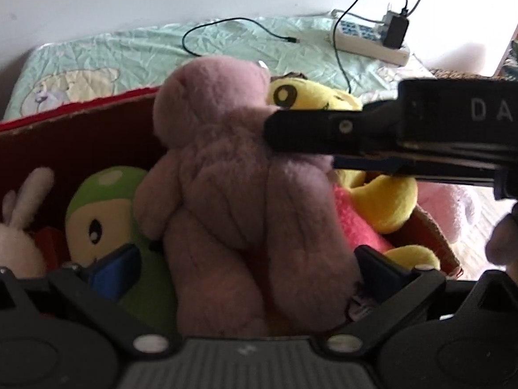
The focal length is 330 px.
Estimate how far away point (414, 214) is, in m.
0.17
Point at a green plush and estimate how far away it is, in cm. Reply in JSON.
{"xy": [98, 214], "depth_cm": 16.0}
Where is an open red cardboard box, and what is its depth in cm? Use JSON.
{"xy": [40, 134], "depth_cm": 18.8}
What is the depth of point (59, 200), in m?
0.22
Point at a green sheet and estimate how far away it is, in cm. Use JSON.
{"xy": [151, 55], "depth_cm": 49.7}
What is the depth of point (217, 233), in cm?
13.4
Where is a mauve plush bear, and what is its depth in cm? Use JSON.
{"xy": [230, 183], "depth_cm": 13.2}
